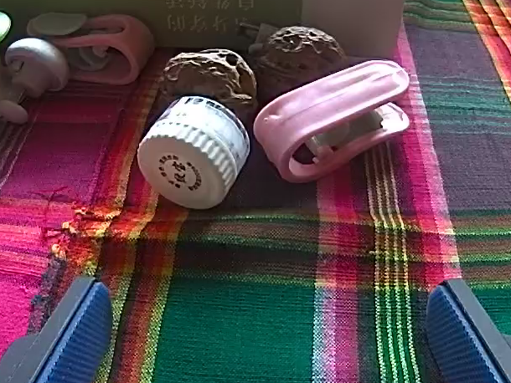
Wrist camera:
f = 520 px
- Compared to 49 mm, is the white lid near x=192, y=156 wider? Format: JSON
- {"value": false}
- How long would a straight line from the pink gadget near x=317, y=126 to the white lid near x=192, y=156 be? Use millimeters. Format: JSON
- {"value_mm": 35}
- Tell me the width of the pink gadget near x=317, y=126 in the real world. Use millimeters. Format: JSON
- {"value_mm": 25}
